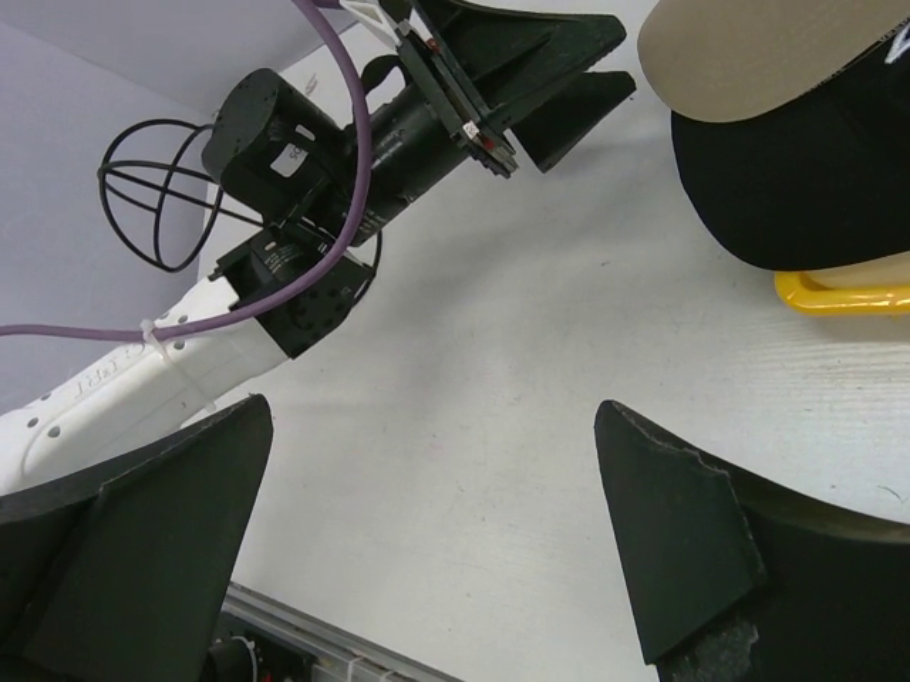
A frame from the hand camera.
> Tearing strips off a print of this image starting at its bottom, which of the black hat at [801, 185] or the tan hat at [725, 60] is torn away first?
the black hat
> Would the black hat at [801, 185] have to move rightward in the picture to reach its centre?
no
